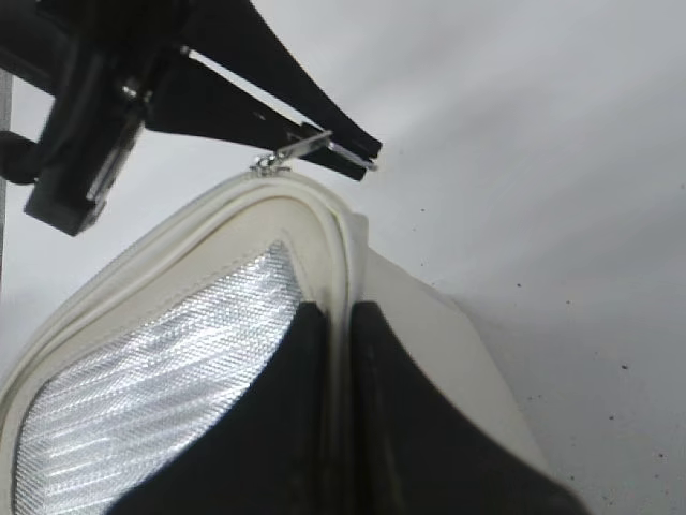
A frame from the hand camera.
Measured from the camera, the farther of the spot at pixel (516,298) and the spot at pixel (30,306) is the spot at pixel (30,306).
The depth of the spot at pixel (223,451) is 67 millimetres.
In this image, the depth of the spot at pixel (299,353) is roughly 94 millimetres.
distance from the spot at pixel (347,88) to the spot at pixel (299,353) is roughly 259 millimetres
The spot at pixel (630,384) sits 213 millimetres from the camera.
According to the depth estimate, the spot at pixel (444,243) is 265 millimetres from the camera.
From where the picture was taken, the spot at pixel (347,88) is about 327 millimetres away.
